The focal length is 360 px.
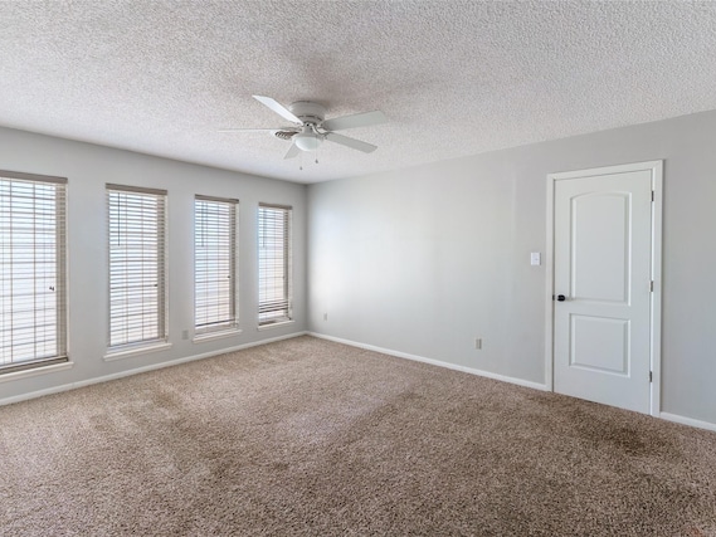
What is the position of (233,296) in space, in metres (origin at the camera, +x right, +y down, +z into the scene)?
(-1.70, 0.38, 5.03)

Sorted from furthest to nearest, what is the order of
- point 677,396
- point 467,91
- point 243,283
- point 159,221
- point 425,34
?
point 243,283 > point 159,221 > point 677,396 > point 467,91 > point 425,34

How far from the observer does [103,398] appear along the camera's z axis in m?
3.45

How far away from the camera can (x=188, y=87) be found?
241 cm

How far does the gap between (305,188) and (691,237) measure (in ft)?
15.5

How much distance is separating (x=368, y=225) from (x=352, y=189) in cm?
60

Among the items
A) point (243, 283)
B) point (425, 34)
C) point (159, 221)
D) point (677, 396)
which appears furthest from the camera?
point (243, 283)

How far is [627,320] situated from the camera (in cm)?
309

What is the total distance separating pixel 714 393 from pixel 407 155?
133 inches

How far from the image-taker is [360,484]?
2133mm

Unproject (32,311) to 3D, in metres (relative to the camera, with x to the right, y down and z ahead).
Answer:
(-3.03, 0.40, 3.47)

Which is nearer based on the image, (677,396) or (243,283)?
(677,396)

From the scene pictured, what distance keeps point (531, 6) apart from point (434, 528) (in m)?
2.49

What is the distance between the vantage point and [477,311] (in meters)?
4.02

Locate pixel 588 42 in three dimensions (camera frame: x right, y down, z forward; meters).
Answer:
(1.18, -1.16, 1.82)

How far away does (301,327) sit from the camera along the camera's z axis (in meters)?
5.90

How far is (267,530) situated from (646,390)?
10.3ft

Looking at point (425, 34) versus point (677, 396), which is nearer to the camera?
point (425, 34)

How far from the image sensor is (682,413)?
9.24 feet

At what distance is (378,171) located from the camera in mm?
4861

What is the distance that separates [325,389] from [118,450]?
1.70 m

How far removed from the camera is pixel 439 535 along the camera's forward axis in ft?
5.73

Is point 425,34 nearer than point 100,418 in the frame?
Yes
